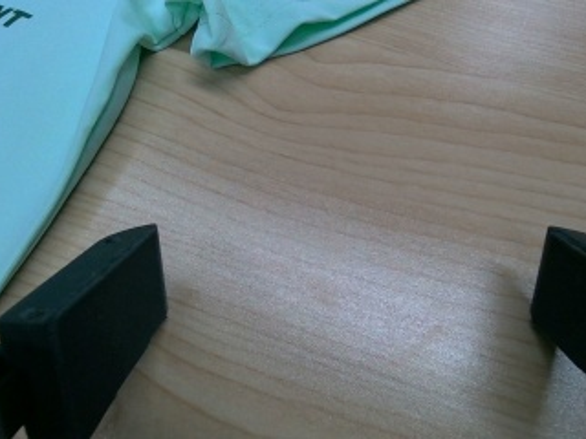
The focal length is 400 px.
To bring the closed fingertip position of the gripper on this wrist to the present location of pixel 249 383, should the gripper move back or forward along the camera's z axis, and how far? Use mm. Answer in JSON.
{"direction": "back", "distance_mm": 20}

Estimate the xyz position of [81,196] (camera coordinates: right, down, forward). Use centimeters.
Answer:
(-6.1, -0.7, 11.8)

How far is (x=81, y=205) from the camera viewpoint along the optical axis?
11.7 centimetres

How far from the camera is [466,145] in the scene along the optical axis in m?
0.12

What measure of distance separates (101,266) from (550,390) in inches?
3.84

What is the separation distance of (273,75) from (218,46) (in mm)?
20

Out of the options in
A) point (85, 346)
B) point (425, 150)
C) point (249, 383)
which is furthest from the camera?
point (425, 150)

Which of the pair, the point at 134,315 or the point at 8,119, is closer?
the point at 134,315

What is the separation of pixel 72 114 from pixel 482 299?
133 millimetres

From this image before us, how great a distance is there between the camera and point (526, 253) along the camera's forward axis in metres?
0.10

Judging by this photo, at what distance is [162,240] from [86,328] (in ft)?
0.16

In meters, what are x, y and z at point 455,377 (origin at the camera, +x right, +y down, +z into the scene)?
(0.037, 0.036, 0.089)

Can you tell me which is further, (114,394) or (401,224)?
(401,224)

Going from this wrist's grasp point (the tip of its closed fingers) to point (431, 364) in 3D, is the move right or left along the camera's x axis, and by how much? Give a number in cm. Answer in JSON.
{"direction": "right", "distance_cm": 1.8}

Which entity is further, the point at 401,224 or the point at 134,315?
the point at 401,224

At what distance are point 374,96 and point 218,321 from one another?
0.09 m

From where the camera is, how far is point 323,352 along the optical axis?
0.09 meters

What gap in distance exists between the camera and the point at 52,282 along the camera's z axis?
66 mm

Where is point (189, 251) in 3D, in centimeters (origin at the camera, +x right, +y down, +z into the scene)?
(-2.7, 0.9, 10.8)

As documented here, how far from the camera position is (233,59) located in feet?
0.43

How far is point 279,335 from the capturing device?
96mm

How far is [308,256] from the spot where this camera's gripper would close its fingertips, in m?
0.01

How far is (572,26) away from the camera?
14.0cm

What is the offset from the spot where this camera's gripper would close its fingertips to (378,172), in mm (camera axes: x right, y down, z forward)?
(11, -20, 4)

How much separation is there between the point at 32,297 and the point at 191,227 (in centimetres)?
5.1

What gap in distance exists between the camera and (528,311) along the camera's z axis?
0.311 ft

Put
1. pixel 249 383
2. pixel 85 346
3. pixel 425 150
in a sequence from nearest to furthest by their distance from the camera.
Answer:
pixel 85 346 < pixel 249 383 < pixel 425 150
